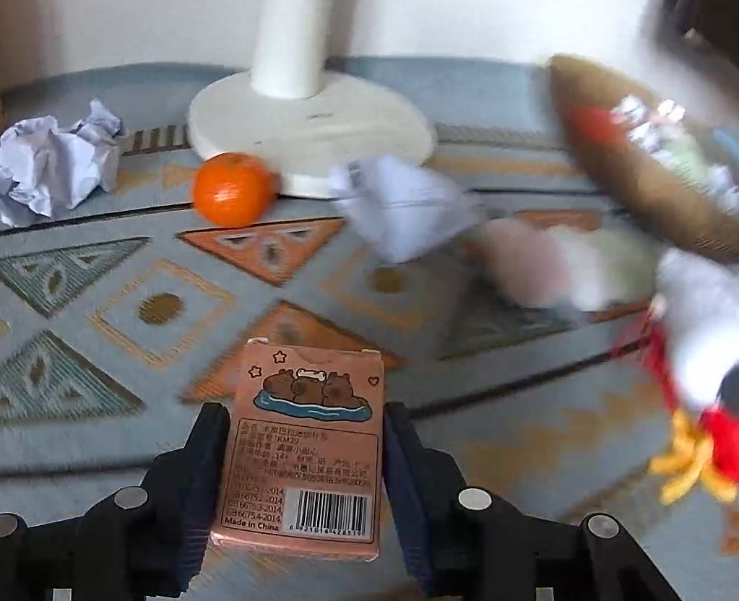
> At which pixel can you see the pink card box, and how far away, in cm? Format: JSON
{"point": [305, 446], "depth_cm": 10.1}
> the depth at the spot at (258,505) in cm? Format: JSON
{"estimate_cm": 8.9}
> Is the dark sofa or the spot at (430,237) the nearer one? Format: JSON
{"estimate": null}
